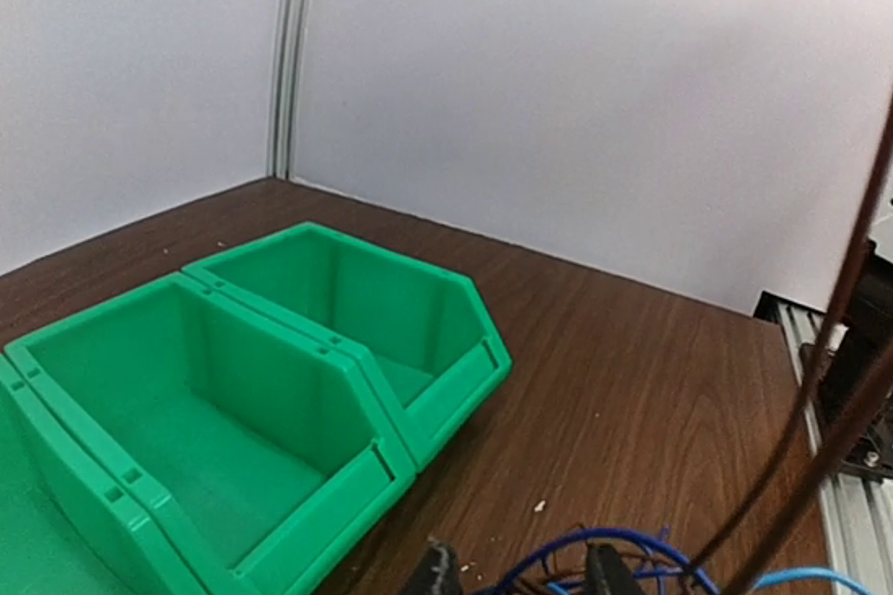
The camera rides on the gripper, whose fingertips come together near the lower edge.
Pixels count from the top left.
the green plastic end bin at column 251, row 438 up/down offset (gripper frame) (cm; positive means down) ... 11
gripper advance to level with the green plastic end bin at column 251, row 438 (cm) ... 16
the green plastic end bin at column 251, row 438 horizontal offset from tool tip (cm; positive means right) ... -16
